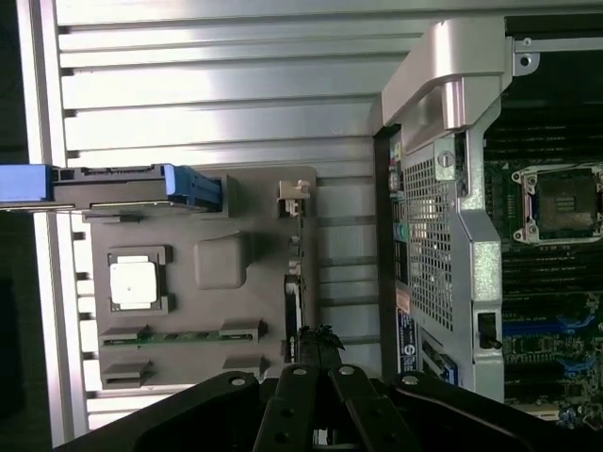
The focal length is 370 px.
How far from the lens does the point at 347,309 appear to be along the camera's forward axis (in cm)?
36.9

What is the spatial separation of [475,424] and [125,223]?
343 millimetres

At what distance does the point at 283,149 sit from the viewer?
1.185 ft

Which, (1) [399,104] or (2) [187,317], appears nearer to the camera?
(1) [399,104]

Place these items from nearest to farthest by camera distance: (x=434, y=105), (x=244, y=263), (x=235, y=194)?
1. (x=244, y=263)
2. (x=434, y=105)
3. (x=235, y=194)

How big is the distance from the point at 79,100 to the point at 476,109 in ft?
1.16

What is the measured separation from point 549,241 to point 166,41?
1.359 feet

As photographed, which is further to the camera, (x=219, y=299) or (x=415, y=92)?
(x=219, y=299)

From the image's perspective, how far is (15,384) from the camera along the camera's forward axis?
121.4cm

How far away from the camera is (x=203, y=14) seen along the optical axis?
1.164 ft

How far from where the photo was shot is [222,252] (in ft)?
0.72

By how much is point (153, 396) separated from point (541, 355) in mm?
382

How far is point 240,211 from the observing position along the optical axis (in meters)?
0.36

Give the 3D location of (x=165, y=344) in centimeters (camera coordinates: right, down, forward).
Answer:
(-12.3, 10.3, 33.5)

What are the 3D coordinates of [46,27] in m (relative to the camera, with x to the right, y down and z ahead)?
(-0.247, -0.197, 0.357)

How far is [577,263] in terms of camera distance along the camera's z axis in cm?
35.0

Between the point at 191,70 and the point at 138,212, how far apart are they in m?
0.15

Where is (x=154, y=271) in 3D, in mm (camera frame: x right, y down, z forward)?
(-136, 38, 342)

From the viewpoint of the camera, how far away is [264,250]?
359mm

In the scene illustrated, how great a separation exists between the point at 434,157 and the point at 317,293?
0.19 meters

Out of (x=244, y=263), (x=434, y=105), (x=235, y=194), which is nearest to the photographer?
(x=244, y=263)

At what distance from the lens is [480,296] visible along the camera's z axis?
19.9 centimetres

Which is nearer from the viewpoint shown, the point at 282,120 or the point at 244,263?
the point at 244,263
